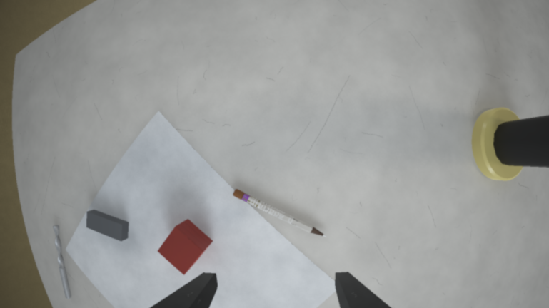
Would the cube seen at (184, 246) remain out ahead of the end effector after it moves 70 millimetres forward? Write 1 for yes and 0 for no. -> 1
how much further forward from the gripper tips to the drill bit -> approx. 136 millimetres
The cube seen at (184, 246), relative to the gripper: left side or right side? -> left
